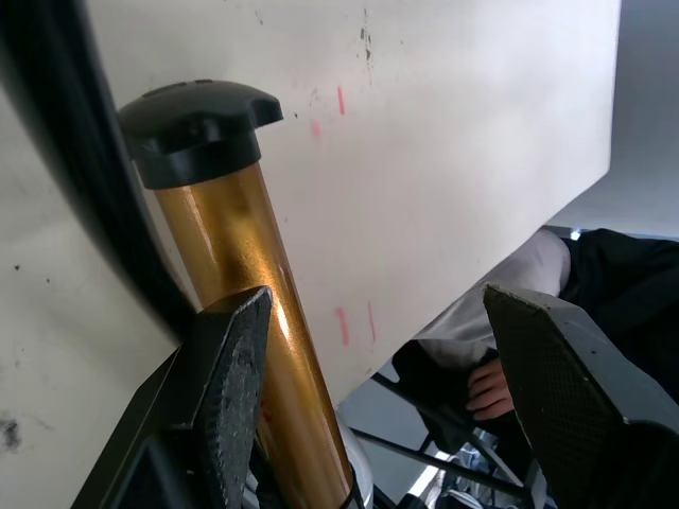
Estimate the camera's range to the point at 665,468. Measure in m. 0.054m
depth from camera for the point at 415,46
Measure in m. 0.184m
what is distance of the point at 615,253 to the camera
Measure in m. 0.738m
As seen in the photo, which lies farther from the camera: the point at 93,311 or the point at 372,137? The point at 372,137
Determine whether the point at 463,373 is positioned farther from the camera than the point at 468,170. Yes
